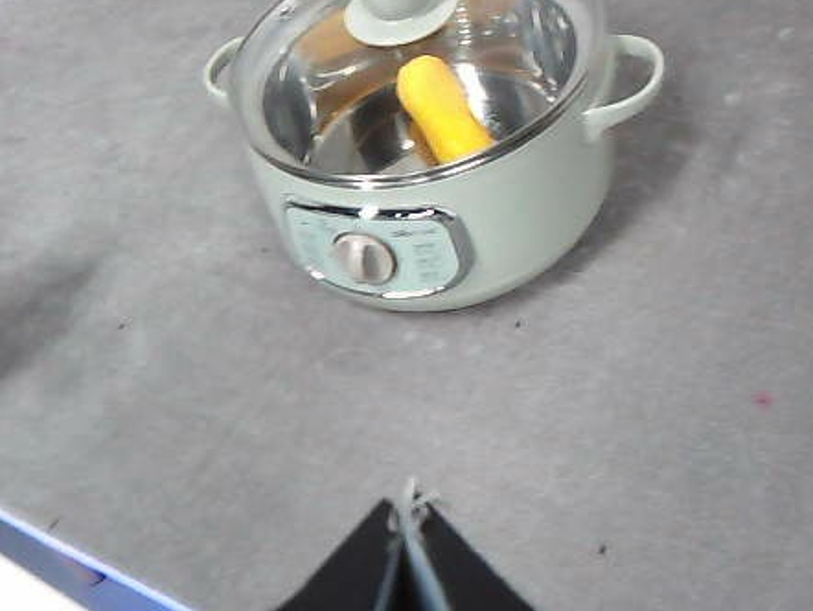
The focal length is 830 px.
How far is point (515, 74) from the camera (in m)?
0.575
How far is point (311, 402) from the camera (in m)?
0.546
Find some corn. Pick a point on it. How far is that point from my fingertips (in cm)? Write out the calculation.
Where the fingertips would meet: pixel (411, 518), depth ≈ 13.4 cm
Corn: pixel (444, 109), depth ≈ 55.0 cm
Ahead = object depth - fingertip depth = 55.0 - 13.4 = 41.6 cm
Right of the fingertips ≈ 2.1 cm
Down from the fingertips ≈ -19.1 cm
Total distance = √(ahead² + right² + down²) = √(41.6² + 2.1² + (-19.1)²) = 45.8 cm
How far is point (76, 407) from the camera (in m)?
0.582
